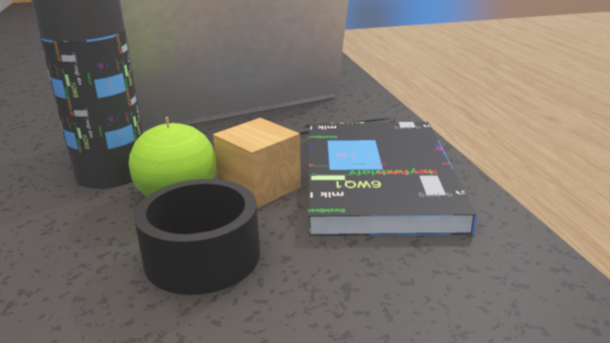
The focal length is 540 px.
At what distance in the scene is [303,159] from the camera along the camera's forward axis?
602 millimetres

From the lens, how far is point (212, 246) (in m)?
0.384

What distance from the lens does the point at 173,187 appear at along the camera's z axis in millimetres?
448

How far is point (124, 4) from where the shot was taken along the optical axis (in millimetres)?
572

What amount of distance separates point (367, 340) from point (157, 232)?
166 millimetres

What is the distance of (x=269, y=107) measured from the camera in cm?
73.5

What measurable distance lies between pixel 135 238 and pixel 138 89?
0.233 meters

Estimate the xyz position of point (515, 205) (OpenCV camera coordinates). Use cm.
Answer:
(19.9, 3.2, 50.6)

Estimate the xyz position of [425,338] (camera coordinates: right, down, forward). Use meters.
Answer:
(0.080, 0.111, 0.356)

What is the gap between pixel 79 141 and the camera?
0.525 m

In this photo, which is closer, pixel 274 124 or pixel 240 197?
pixel 240 197

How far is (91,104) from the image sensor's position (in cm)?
50.8

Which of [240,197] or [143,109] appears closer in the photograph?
[240,197]

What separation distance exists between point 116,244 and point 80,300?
71mm

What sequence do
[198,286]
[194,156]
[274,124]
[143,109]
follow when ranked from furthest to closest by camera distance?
1. [143,109]
2. [274,124]
3. [194,156]
4. [198,286]

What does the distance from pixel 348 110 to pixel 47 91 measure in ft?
1.530

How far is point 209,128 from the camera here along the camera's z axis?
2.249 feet

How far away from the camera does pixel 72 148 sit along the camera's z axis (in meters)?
0.534

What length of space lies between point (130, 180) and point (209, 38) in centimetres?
19.7

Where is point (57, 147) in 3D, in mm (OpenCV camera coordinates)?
(-293, -29, 641)

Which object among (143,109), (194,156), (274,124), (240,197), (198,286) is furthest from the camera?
(143,109)

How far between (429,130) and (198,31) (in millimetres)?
291

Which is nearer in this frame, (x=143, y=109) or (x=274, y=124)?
(x=274, y=124)
